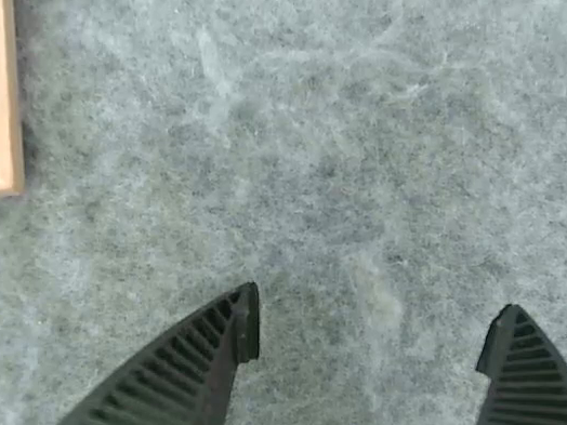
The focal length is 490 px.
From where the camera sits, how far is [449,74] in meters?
0.167

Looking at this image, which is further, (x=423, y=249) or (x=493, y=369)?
(x=423, y=249)

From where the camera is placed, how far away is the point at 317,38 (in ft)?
0.514

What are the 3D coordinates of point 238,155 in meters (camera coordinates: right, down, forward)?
(-0.013, -0.017, 0.145)

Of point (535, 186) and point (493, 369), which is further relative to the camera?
point (535, 186)

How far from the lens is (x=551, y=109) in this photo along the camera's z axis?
0.176m

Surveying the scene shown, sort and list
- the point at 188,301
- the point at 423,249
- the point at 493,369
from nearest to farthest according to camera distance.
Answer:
1. the point at 493,369
2. the point at 188,301
3. the point at 423,249

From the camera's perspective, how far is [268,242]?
0.144 meters

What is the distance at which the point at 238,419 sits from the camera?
134 mm

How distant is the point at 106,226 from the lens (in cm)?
13.4

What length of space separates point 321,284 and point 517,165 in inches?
3.27

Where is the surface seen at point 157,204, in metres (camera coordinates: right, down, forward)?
(-0.035, -0.002, 0.138)

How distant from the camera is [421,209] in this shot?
0.158 m

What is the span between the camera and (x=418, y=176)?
0.524 feet

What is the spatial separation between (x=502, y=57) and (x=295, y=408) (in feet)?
0.452

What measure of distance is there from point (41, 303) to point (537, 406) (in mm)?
117

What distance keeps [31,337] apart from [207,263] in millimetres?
48

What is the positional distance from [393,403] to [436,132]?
0.290 feet

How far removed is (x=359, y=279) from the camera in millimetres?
149

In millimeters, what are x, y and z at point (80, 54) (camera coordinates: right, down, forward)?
(-57, -44, 139)

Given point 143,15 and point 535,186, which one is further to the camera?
point 535,186

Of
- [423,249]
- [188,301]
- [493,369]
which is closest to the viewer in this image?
[493,369]
